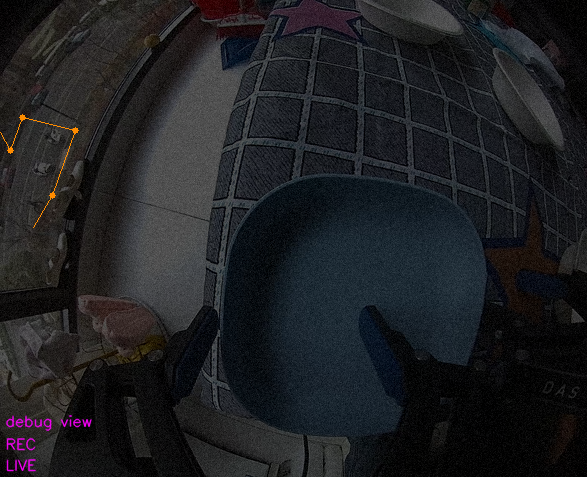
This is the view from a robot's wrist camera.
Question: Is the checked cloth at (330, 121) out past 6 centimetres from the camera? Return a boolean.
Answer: True

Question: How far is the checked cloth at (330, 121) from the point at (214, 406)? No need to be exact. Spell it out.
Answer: Twenty-five centimetres.

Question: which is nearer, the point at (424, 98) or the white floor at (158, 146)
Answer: The point at (424, 98).

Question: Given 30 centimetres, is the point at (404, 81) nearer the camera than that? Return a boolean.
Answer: True

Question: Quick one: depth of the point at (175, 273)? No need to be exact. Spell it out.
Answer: Seventy-five centimetres.

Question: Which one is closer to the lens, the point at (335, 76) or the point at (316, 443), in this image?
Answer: The point at (335, 76).

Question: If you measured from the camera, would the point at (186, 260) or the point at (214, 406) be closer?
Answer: The point at (214, 406).

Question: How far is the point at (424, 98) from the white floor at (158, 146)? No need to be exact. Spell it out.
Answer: Ninety-nine centimetres.

